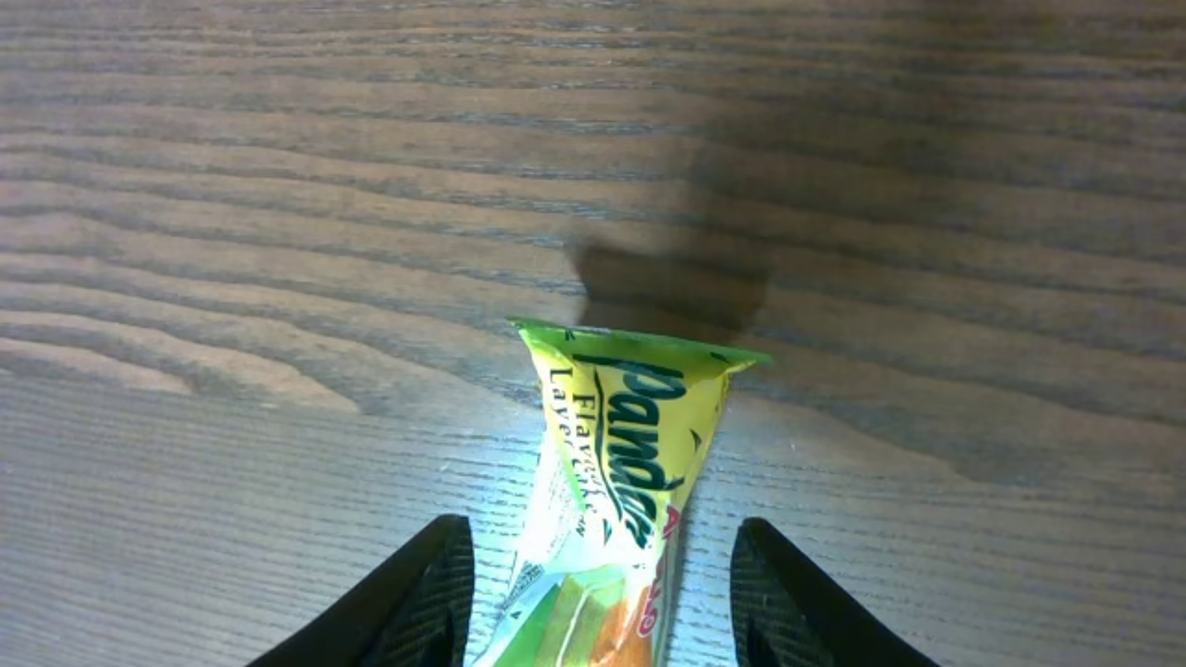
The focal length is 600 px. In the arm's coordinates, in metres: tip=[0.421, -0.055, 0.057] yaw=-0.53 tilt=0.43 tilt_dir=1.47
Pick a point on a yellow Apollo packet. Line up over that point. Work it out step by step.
Yellow Apollo packet: at (636, 386)
Spot straight below the gripper: (621, 487)
Offset right in the picture ≈ 0.003 m
Offset up in the picture ≈ 0.022 m
Picture right, in the arm's axes = (cos(yaw), sin(yaw)) = (cos(-0.53), sin(-0.53)) = (0.863, -0.506)
Picture up, in the arm's axes = (-sin(yaw), cos(yaw)) = (0.506, 0.863)
Move = offset right * picture right + offset up * picture up = 0.003 * (0.863, -0.506) + 0.022 * (0.506, 0.863) = (0.014, 0.017) m
New position = tip + move = (0.421, -0.055) + (0.014, 0.017) = (0.435, -0.038) m
Distance to move = sqrt(0.014^2 + 0.017^2) = 0.022 m
Lined up before the move (within 0.02 m)? 0.022 >= 0.02, so no
